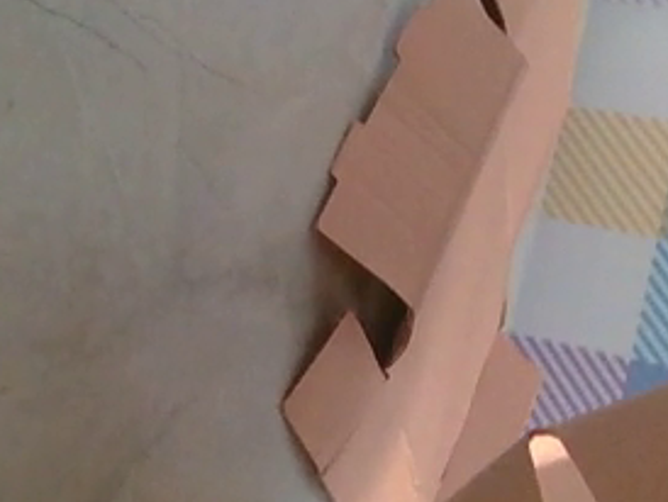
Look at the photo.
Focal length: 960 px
### the camera and pixel (132, 227) less than 15 in apart? Answer in JSON.
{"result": true}

### How far is pixel (464, 434) from me, looking through this camera, in inches? Answer in JSON.
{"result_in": 17.1}

### How far from the camera would you say pixel (413, 49) is, in inches? Answer in JSON.
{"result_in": 10.8}

### Compute the depth of pixel (81, 476) in camera coordinates. I need it in inches. Answer in JSON.
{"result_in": 6.5}

### What's the depth of pixel (342, 108) in this frame, in inches? Answer in JSON.
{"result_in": 9.9}

### Find the distance between pixel (605, 8) and the camera. I need it in inches. Answer in JSON.
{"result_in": 29.2}

### Compute the depth of pixel (335, 130) in camera coordinates. I need it in inches. Answer in JSON.
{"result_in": 9.8}

